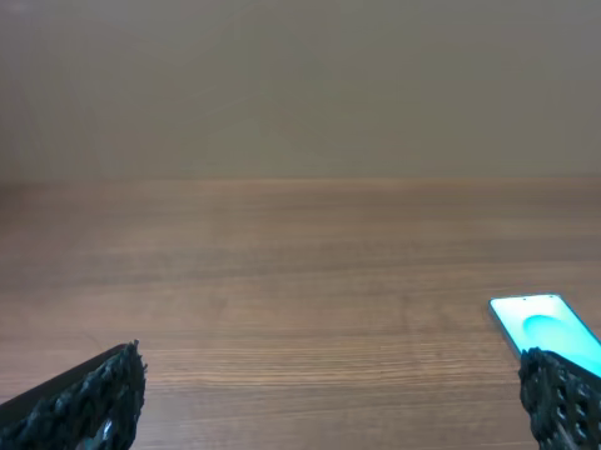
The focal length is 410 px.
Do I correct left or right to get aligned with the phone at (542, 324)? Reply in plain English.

Compared with the jaws, the phone at (542, 324) is off to the right.

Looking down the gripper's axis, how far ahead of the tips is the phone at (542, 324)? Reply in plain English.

In the pointing direction, the distance still to close between the jaws and the phone at (542, 324) is 7.9 inches.

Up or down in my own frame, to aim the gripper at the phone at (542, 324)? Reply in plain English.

For pointing at the phone at (542, 324), the required vertical shift in the end effector's frame is down.

